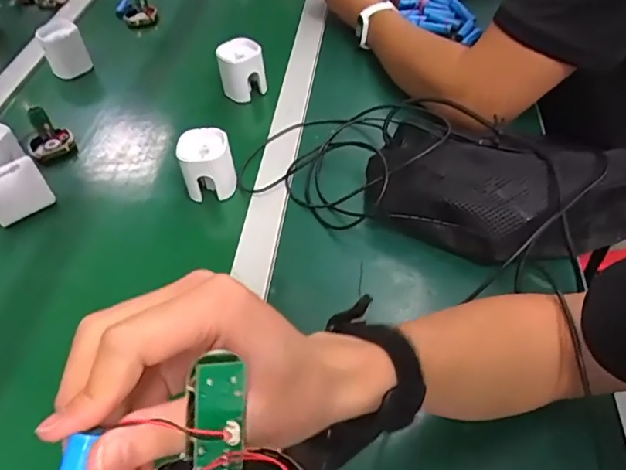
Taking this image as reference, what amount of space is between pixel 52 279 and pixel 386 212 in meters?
0.37

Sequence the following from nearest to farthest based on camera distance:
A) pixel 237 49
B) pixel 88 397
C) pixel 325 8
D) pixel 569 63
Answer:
pixel 88 397, pixel 569 63, pixel 237 49, pixel 325 8

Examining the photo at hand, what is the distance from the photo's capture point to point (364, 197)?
0.55 meters

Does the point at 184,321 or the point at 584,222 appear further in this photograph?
the point at 584,222

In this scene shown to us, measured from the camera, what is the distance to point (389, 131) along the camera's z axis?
0.62 metres

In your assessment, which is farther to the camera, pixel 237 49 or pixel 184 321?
pixel 237 49

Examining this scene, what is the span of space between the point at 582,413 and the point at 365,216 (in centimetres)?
26.6

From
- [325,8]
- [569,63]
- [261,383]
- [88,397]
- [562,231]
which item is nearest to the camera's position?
[88,397]

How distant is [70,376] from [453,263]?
407 mm

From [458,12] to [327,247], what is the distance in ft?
1.72

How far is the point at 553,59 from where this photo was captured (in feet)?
1.78

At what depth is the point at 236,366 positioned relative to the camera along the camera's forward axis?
18.7 centimetres

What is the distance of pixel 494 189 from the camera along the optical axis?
506 mm

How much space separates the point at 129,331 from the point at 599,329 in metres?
0.29

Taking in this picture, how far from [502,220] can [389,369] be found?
27.3cm

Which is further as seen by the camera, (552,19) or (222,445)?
(552,19)

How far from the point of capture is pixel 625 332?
33.2 centimetres

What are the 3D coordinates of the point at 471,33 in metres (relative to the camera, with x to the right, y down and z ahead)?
(0.236, -0.301, 0.793)

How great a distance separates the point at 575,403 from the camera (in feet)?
1.26

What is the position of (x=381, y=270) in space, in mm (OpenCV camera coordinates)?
(67, 35, 521)

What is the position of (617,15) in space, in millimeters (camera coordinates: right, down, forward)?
(301, -216, 523)

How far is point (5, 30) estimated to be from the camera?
41.31 inches

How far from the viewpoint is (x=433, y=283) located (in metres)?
0.52
